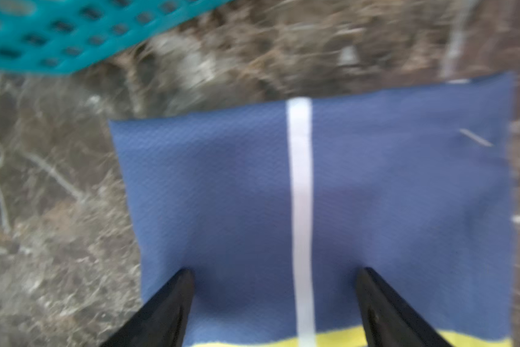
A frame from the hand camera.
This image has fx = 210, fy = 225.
Prompt: Before approaching the teal basket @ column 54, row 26, how far must I move horizontally and vertically to be lined up (cm)? Round it. Number only. Positive means right and up.
Response: [-7, 10]

Prompt: Teleop check — nudging the hand 4 cm forward, would it still be short of the teal basket? Answer yes or no.
Response: no

